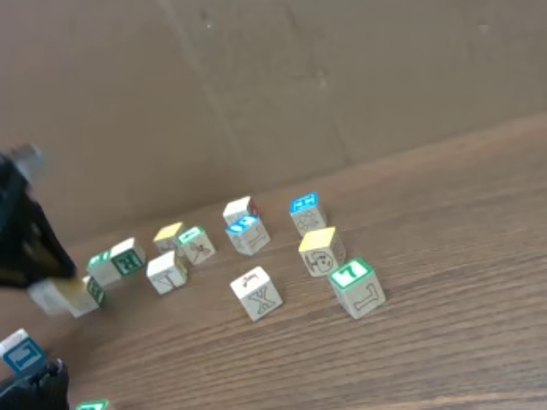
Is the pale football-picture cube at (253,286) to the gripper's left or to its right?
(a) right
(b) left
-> b
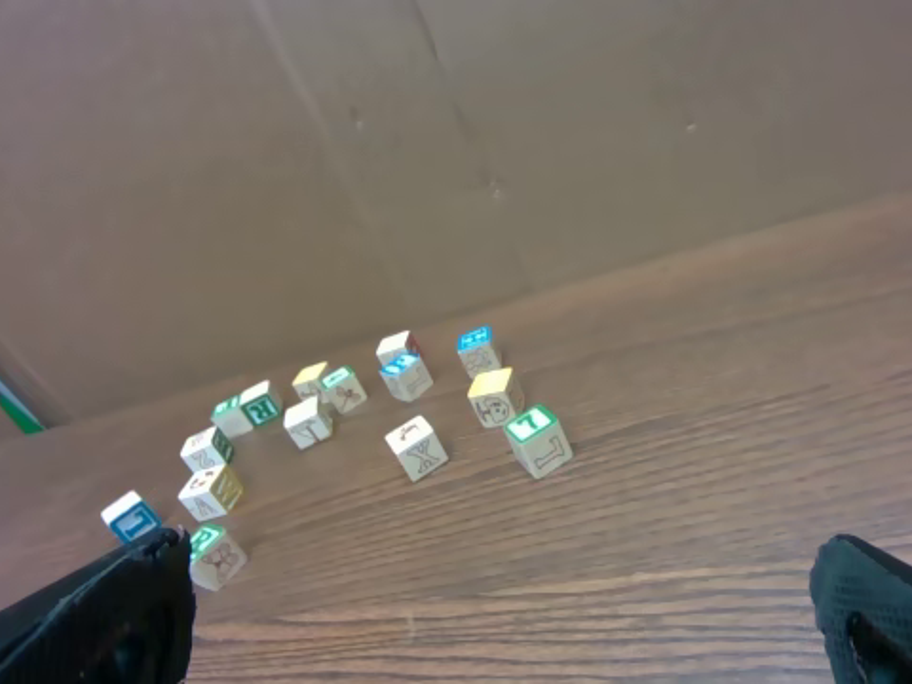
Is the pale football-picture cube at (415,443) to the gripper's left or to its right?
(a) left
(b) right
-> a
